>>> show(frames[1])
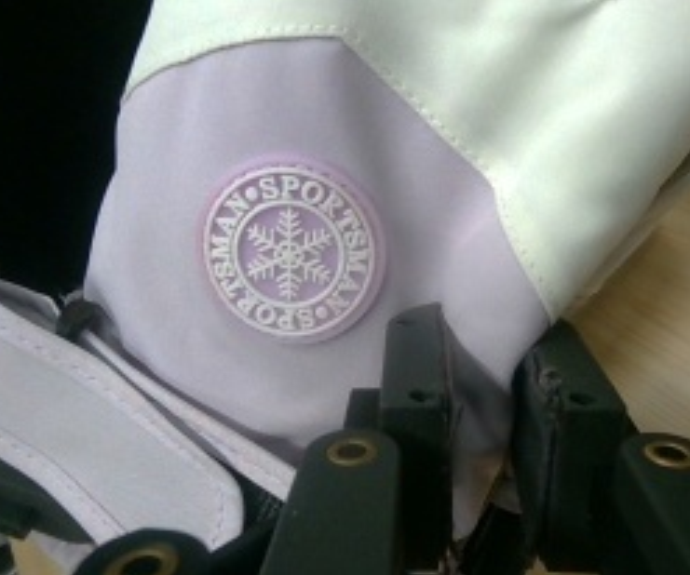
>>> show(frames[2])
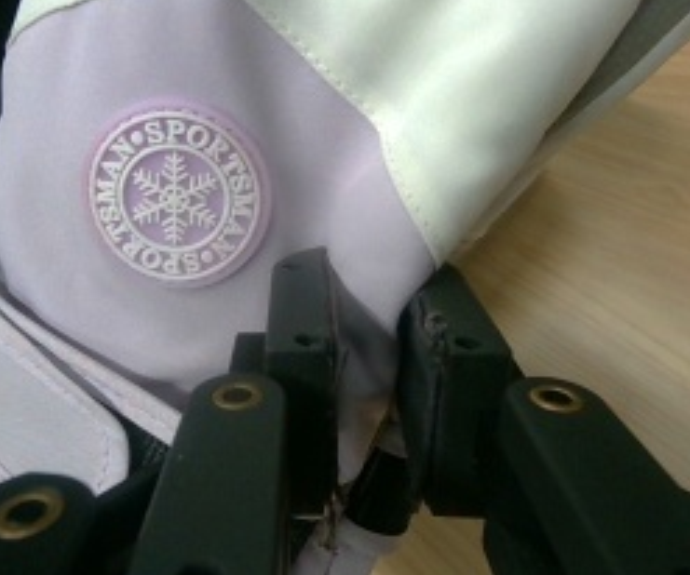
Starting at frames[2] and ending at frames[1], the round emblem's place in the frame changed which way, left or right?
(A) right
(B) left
(A)
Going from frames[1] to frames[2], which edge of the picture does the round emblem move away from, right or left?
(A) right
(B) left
(A)
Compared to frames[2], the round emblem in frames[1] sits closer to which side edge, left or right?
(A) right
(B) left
(A)
